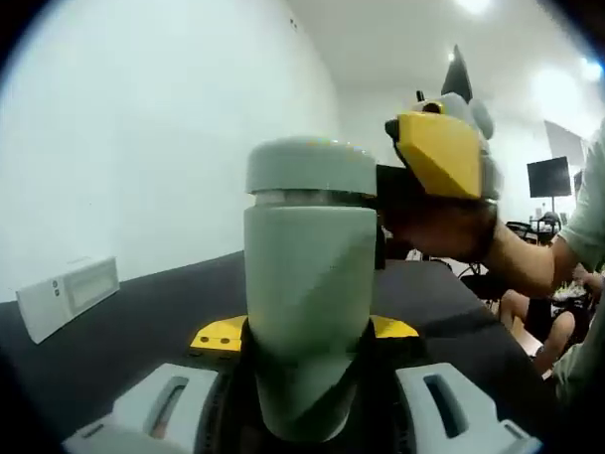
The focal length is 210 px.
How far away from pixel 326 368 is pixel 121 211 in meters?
0.483

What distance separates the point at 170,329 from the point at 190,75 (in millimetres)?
647

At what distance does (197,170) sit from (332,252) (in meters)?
0.588

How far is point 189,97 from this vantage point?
0.459m

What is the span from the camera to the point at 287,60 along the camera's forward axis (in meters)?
0.987

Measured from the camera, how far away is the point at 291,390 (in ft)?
0.250

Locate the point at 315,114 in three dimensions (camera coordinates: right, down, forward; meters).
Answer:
(0.098, -0.850, 1.431)

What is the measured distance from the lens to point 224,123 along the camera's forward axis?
0.615m

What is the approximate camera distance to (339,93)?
217.4 centimetres

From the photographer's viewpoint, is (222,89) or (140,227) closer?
(140,227)

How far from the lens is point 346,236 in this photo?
72mm

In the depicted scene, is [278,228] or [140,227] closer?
[278,228]

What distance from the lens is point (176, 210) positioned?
1.569 feet

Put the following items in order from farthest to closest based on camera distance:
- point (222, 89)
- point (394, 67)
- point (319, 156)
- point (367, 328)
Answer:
point (394, 67), point (222, 89), point (367, 328), point (319, 156)

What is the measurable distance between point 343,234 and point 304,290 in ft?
0.078

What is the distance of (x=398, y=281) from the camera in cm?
40.4

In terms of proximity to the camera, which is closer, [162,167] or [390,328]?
[390,328]

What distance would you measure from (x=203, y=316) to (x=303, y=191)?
25.8cm

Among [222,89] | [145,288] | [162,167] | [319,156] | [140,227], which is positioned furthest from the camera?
[222,89]

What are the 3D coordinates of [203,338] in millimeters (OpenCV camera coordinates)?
(-46, 52, 80)

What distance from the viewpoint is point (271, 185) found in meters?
0.073

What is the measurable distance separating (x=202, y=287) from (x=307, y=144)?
1.228ft

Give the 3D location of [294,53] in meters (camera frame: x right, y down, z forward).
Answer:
(-0.053, -1.182, 1.066)
